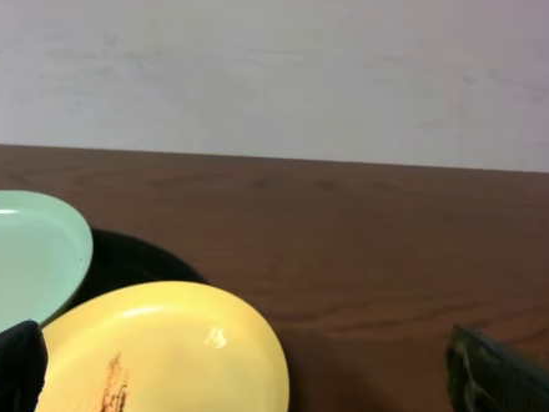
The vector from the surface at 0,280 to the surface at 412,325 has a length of 34 centimetres.
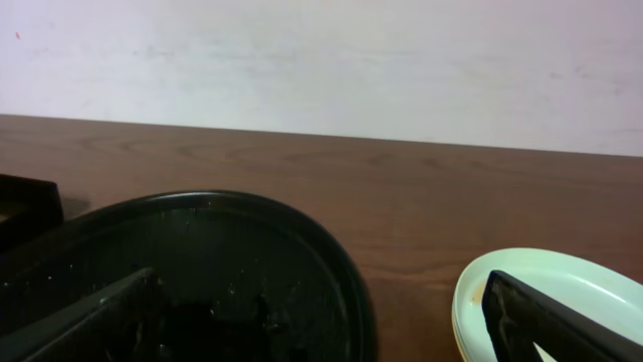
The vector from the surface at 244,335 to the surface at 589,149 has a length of 64 centimetres.
